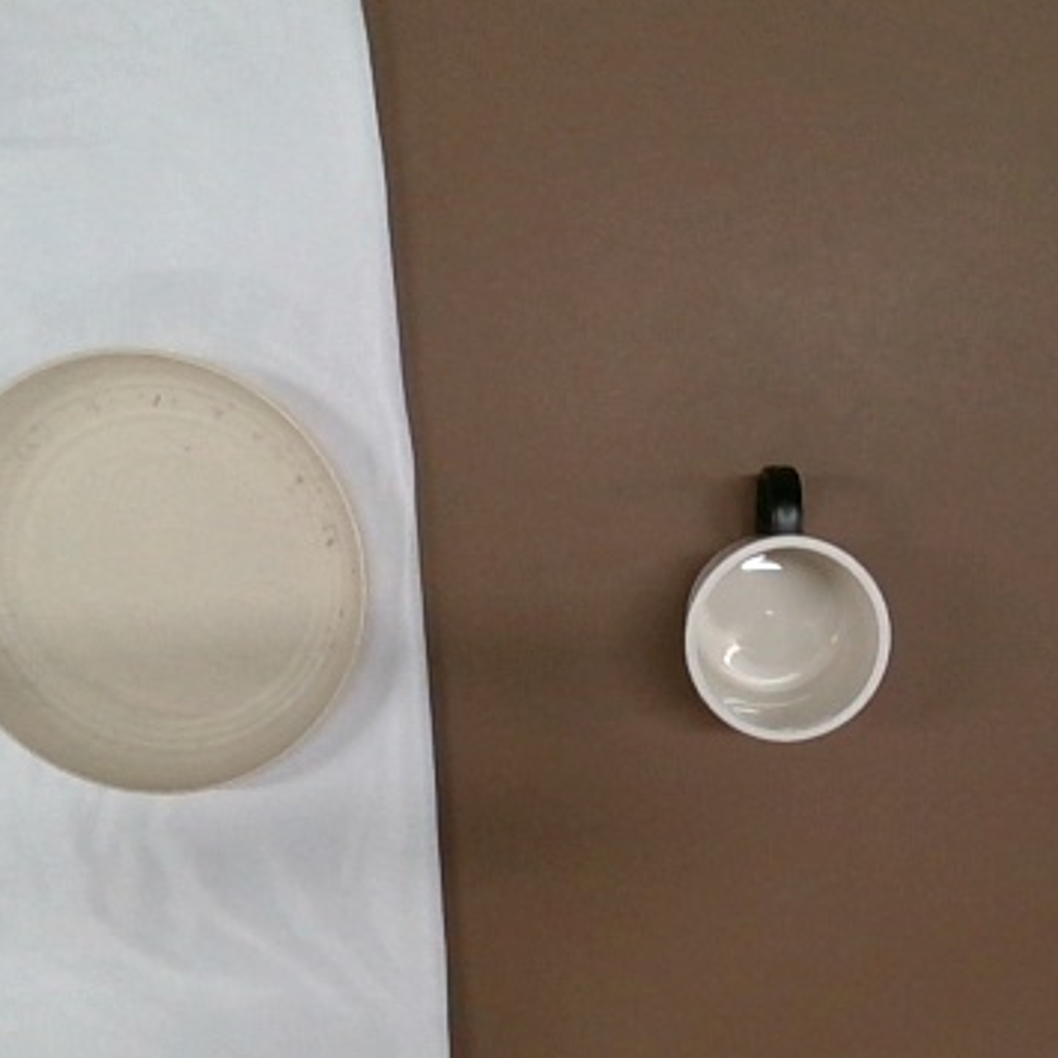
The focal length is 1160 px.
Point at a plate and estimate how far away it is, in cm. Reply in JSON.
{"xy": [144, 564], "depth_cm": 60.5}
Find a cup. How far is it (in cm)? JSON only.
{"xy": [788, 621], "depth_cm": 61.3}
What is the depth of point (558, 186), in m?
0.572
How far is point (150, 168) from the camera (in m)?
0.567
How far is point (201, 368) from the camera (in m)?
0.583
